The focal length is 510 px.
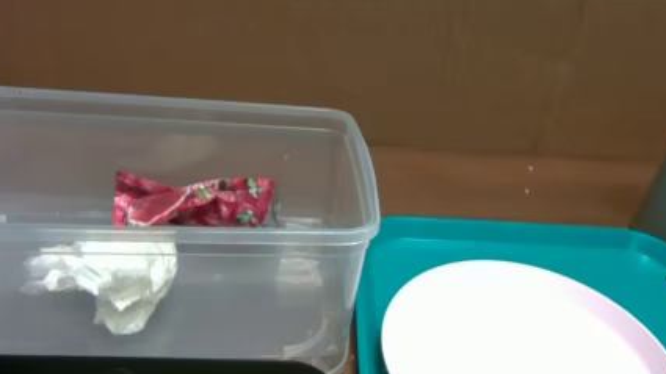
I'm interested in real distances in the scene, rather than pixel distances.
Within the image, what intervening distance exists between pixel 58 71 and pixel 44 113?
0.209 metres

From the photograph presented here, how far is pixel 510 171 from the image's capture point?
58.8 centimetres

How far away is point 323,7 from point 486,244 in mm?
302

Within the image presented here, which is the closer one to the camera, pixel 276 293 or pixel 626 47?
pixel 276 293

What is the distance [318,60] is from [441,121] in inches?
6.32

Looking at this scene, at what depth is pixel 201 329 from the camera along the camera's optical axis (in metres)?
0.279

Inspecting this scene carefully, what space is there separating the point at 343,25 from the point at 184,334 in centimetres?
38.9

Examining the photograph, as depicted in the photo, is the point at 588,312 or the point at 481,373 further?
the point at 588,312

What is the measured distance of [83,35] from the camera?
565mm

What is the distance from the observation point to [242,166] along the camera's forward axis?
1.377 feet

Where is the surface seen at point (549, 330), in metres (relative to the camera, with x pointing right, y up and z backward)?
(0.151, -0.100, -0.335)

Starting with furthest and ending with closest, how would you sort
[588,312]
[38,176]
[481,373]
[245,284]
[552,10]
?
[552,10]
[38,176]
[588,312]
[481,373]
[245,284]

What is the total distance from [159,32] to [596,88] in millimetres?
501

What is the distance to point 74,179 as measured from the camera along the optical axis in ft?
1.393

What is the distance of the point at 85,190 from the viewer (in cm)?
42.9

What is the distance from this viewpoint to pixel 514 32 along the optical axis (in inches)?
22.15

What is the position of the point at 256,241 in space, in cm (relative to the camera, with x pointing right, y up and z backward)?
(-3.6, -2.7, -24.8)

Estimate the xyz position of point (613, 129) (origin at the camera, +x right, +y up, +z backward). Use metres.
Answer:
(0.357, 0.074, -0.616)

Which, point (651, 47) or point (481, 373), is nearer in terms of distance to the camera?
point (481, 373)

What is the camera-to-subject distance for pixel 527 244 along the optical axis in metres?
0.442

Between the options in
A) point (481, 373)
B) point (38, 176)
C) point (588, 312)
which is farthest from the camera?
point (38, 176)

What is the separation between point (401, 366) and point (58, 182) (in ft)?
1.012

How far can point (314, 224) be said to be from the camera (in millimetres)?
426
